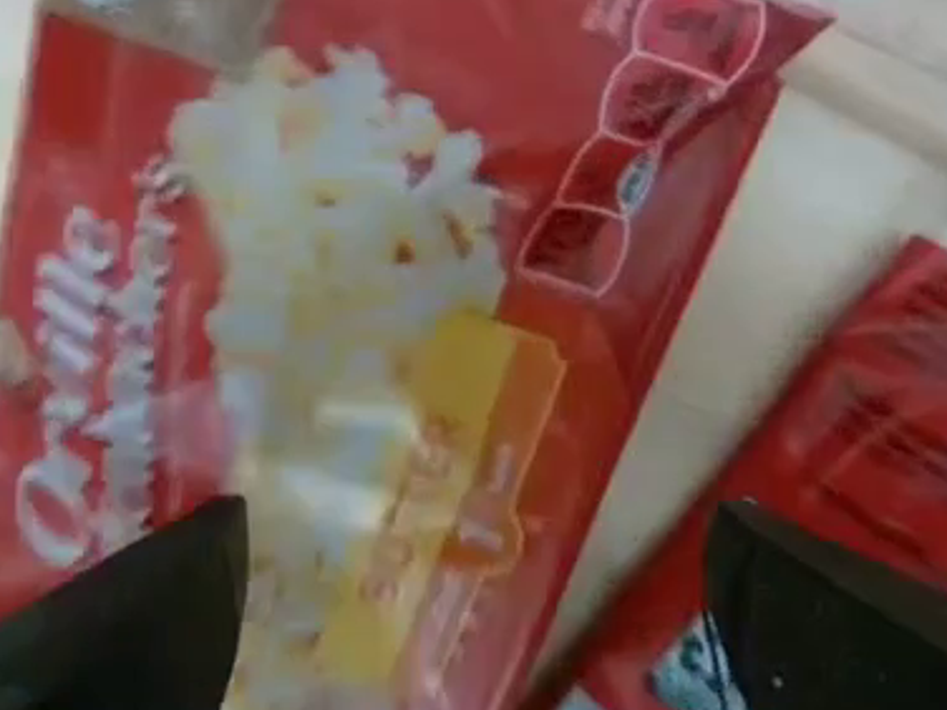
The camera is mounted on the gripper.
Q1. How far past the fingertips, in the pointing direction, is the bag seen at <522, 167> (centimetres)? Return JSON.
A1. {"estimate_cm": 1.8}

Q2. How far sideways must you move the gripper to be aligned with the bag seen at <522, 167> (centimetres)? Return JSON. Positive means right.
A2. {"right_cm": 0.6}

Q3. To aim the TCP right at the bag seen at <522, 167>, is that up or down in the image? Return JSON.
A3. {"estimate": "up"}

